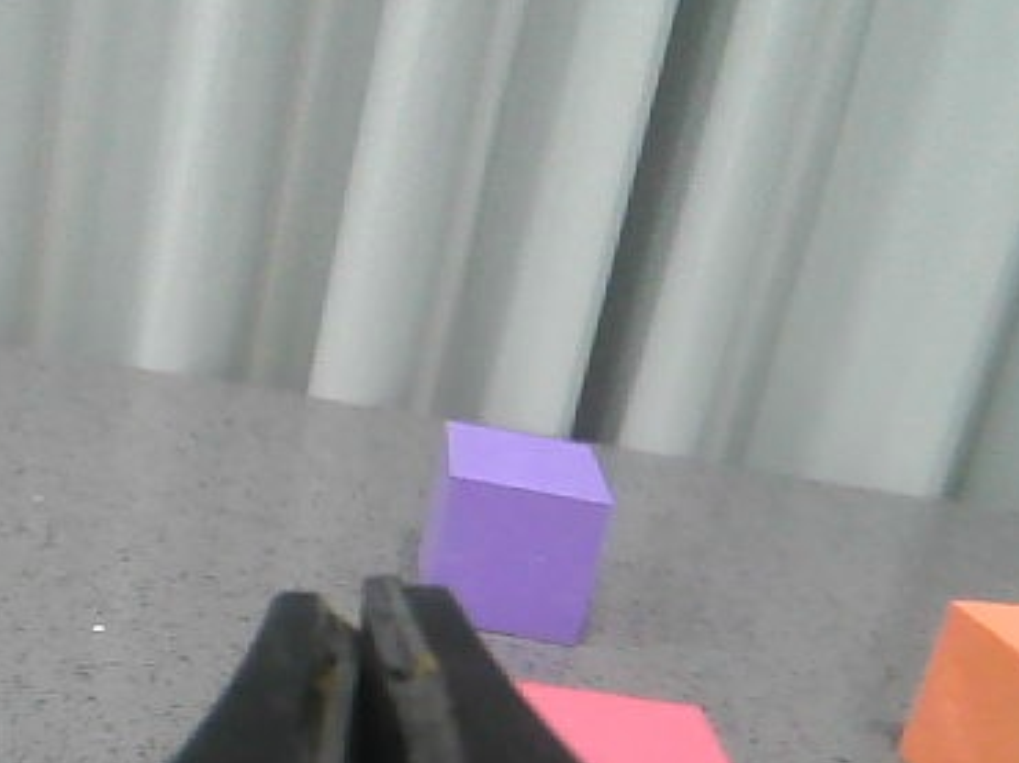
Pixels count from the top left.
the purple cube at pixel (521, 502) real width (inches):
2.5
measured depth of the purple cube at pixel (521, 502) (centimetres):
48.7
